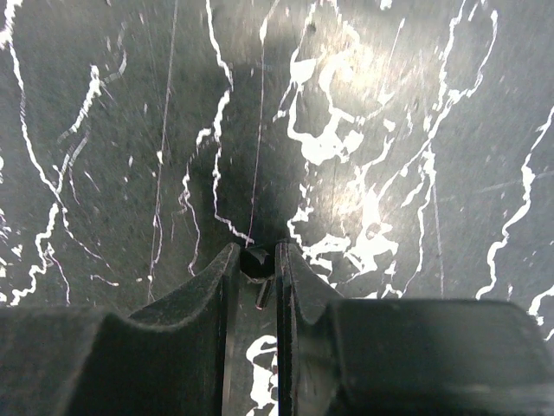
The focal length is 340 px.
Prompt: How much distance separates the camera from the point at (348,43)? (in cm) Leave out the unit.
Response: 12.5

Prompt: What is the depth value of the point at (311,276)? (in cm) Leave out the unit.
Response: 10.2

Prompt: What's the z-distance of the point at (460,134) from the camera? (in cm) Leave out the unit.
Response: 13.7

